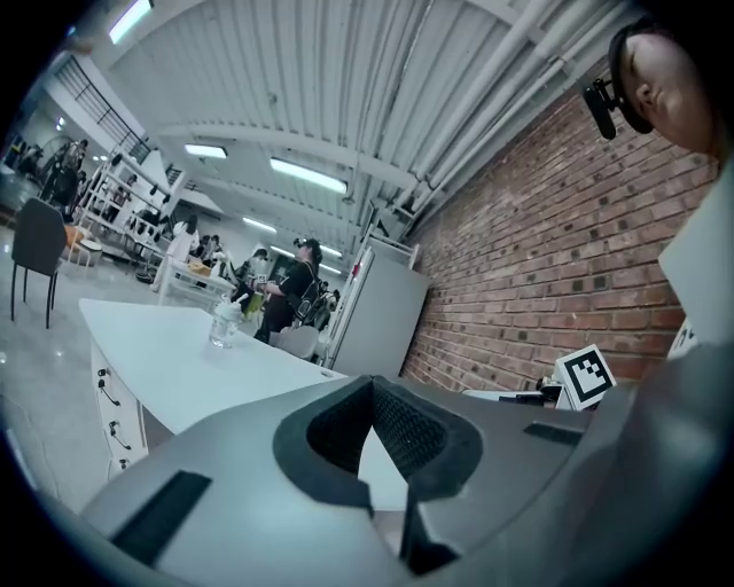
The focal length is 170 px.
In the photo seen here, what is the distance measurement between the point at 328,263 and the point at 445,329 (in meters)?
4.012

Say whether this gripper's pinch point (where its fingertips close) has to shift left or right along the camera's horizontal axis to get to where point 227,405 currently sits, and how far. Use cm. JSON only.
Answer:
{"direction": "left", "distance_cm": 30.3}

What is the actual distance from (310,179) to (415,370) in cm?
259.1

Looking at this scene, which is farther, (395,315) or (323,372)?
(395,315)

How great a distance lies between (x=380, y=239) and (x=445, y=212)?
0.773m

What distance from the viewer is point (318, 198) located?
10.498 ft

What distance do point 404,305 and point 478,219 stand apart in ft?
2.747

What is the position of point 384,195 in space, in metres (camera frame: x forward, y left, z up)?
(2.563, -0.244, 1.556)

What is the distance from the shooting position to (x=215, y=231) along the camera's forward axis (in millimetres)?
3839

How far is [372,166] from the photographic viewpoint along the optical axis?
1888 millimetres

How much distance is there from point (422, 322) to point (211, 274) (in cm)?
237.8

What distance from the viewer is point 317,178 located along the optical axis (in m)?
2.035

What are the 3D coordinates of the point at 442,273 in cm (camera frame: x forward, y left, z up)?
(134.3, -58.9, 15.4)

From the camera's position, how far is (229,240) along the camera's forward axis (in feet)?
12.925

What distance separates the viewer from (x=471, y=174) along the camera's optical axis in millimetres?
1331

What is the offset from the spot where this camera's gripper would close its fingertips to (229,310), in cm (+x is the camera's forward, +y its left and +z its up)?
(39.1, 48.7, -0.8)

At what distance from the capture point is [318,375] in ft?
2.113

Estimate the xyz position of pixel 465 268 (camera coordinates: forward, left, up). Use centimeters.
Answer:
(106.4, -63.5, 15.7)

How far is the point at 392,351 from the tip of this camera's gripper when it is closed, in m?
1.204

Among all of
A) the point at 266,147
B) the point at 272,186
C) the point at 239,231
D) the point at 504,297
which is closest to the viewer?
the point at 504,297

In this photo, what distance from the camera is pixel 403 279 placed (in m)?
1.306

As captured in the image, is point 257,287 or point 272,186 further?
point 272,186

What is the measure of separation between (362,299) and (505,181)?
4.193 ft

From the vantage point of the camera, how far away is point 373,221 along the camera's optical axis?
2.871m

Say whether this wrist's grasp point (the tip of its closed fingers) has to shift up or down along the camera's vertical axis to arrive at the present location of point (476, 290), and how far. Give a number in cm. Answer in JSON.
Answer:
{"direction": "up", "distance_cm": 6.3}

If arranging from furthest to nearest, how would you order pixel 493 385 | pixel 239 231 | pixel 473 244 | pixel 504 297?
pixel 239 231
pixel 473 244
pixel 504 297
pixel 493 385

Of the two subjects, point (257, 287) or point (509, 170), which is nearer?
point (509, 170)
